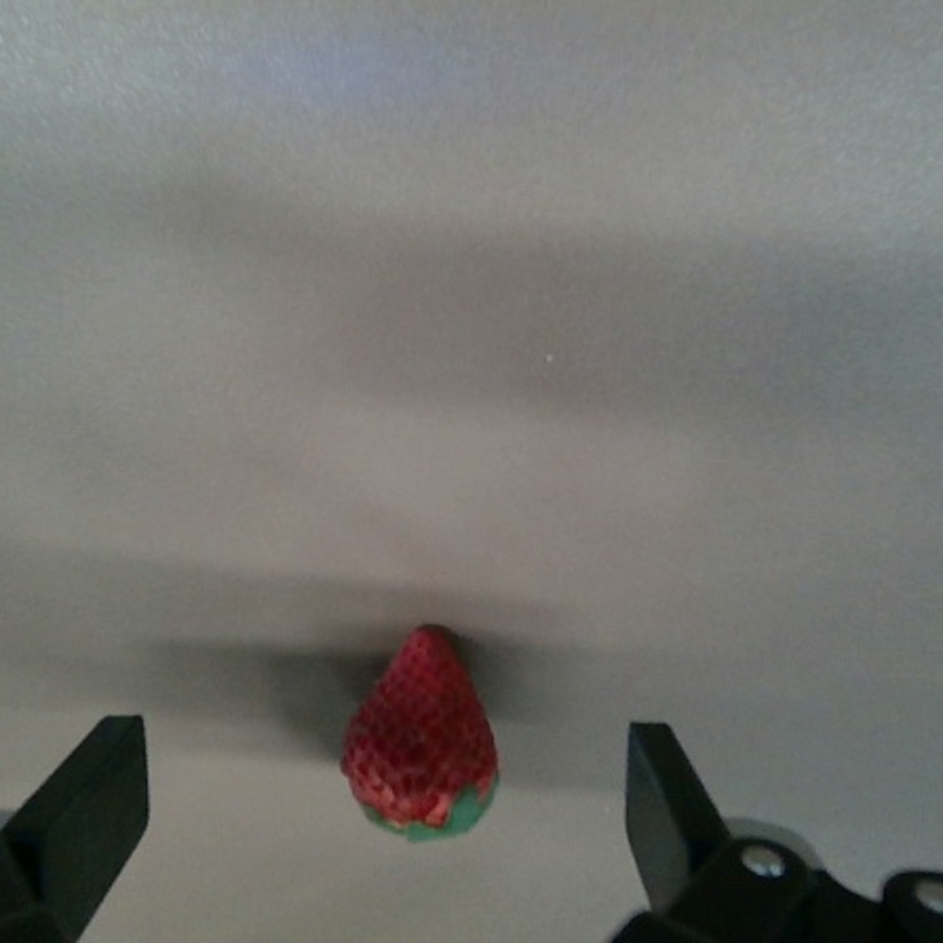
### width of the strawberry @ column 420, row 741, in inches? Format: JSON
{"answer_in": 1.2}

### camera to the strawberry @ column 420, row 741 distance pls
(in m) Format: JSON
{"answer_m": 0.154}

